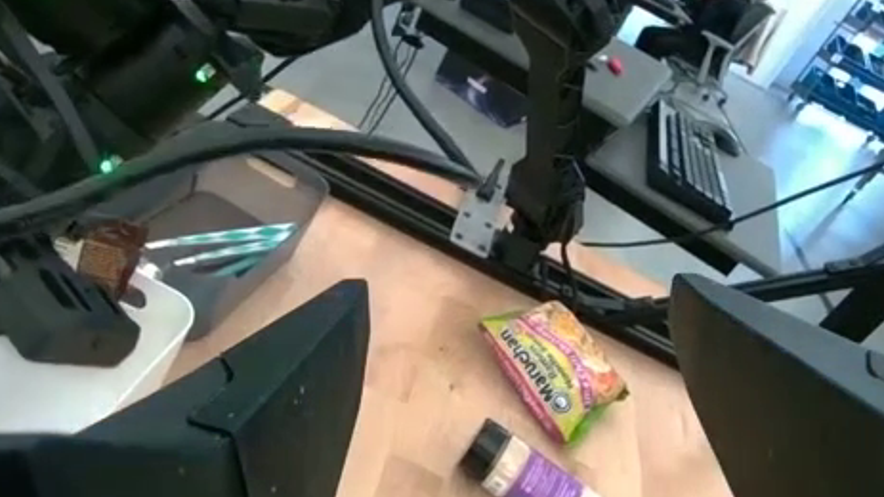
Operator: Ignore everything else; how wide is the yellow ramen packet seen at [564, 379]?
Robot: 0.125 m
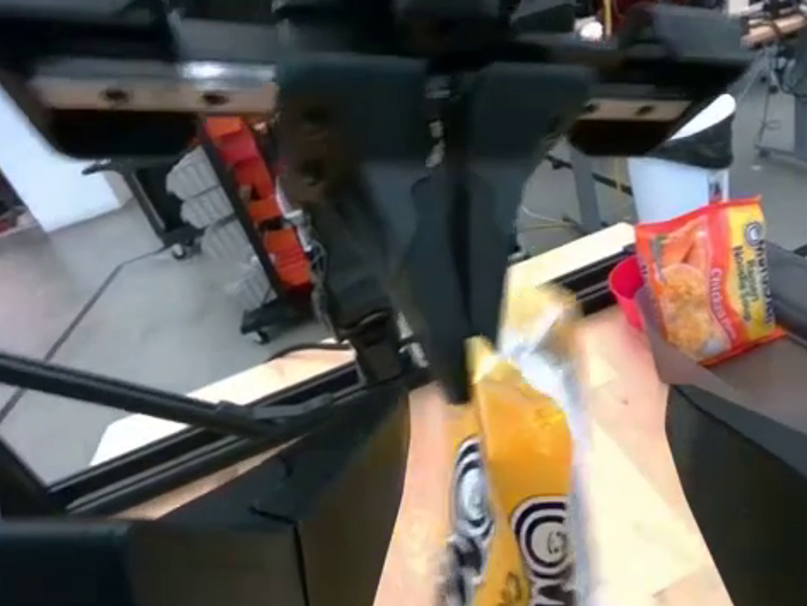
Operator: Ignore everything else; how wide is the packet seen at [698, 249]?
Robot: 0.104 m
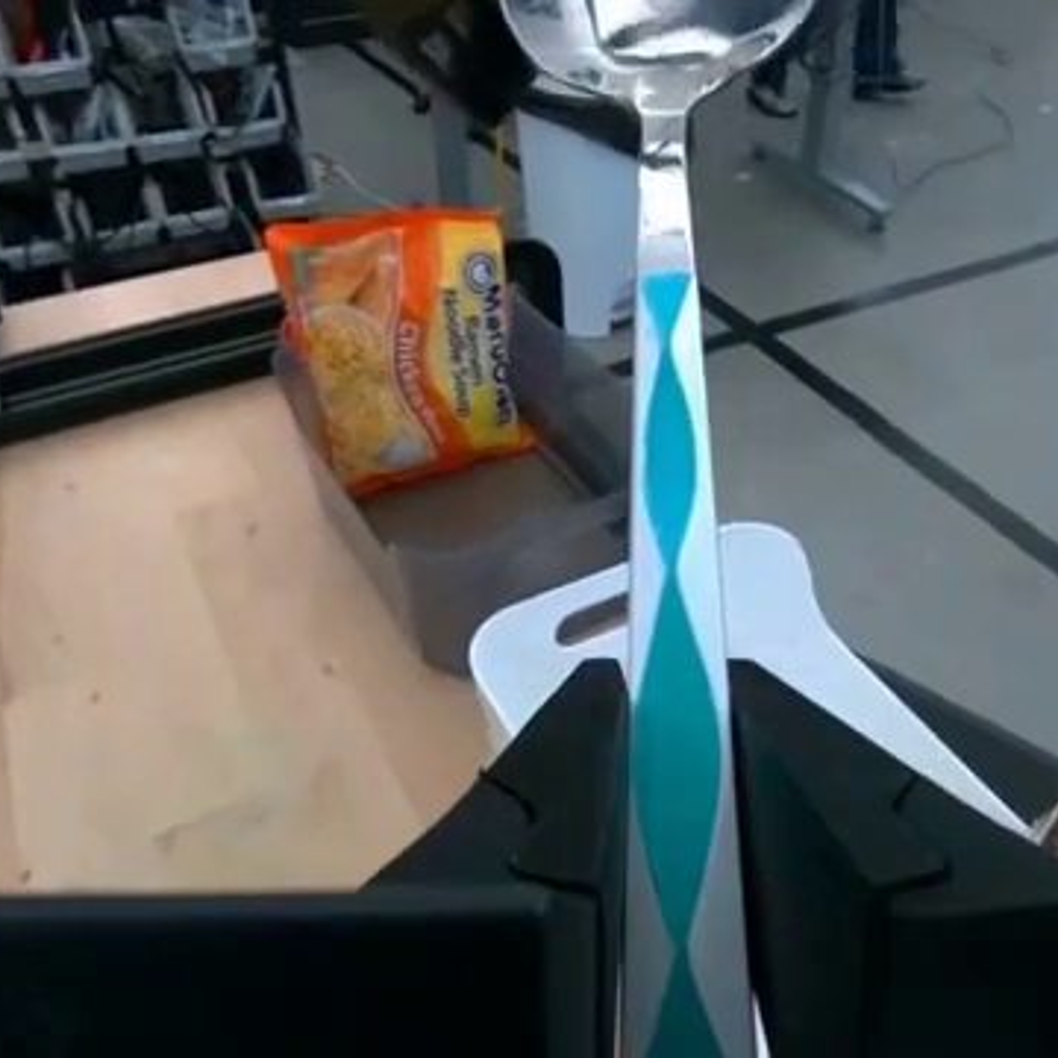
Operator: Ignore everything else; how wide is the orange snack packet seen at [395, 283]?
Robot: 0.106 m
